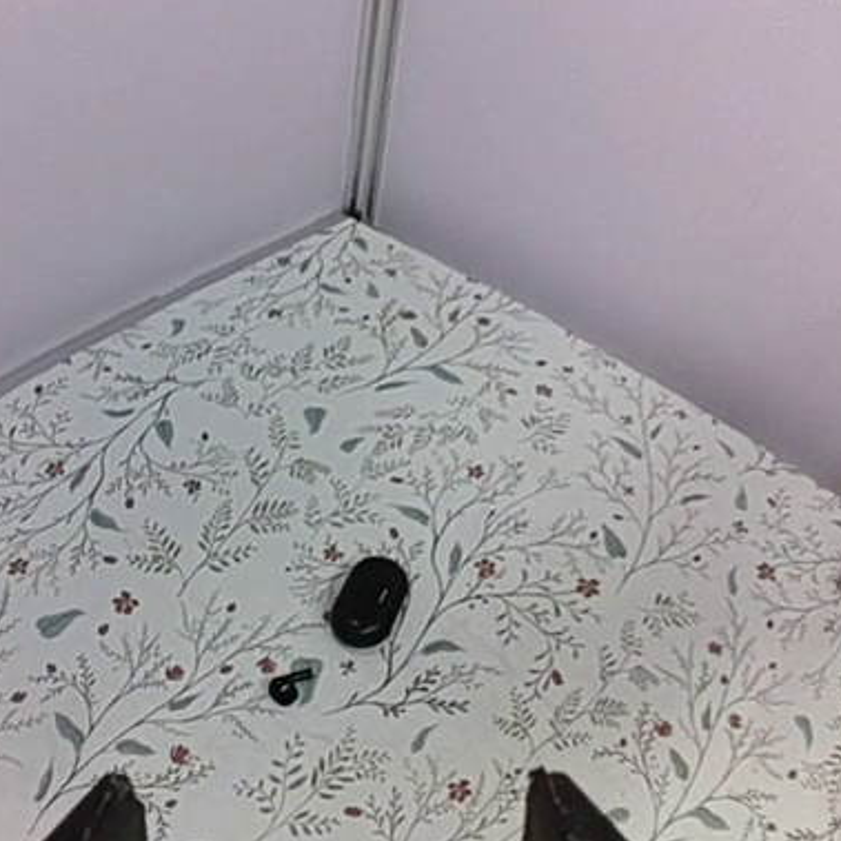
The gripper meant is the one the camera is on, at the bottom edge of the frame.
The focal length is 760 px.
What's the straight-line gap from fingertip to the tiny black earbud (centimeters)? Round it.
35 cm.
